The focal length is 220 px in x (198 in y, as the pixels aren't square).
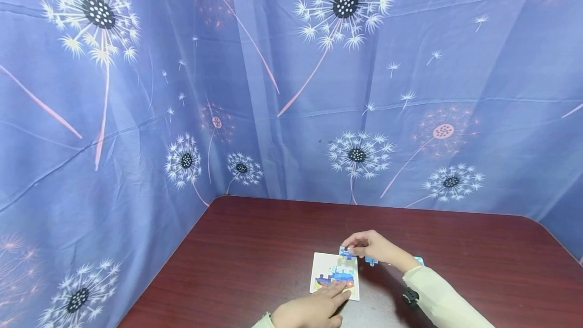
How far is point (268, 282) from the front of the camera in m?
0.52

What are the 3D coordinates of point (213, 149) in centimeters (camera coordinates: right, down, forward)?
(-25.7, -5.4, 74.3)

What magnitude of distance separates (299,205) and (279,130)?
0.32m

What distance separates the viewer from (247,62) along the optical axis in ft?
1.66

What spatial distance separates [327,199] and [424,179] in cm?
29.7

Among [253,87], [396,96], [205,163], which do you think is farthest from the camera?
[205,163]

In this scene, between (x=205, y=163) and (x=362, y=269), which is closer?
(x=362, y=269)

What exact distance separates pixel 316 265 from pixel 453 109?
0.52 meters

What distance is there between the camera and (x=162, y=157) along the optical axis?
52.6cm

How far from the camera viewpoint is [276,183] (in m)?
0.74

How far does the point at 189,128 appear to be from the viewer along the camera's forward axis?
0.64 metres

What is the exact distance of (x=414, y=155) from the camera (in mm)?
575

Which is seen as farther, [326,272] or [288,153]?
[288,153]

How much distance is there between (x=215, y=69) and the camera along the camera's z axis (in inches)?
21.83

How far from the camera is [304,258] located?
569 millimetres

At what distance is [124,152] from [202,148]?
0.941 feet

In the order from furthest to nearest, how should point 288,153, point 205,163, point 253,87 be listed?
point 205,163 → point 288,153 → point 253,87

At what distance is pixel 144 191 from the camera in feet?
1.56

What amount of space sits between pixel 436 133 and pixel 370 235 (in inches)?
12.56

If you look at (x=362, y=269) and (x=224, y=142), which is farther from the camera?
(x=224, y=142)

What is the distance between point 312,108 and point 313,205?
1.262 feet

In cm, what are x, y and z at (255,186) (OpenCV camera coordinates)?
(-11.7, 9.0, 76.5)

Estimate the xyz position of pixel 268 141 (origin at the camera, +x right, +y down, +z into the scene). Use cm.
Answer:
(-5.9, -7.3, 62.7)
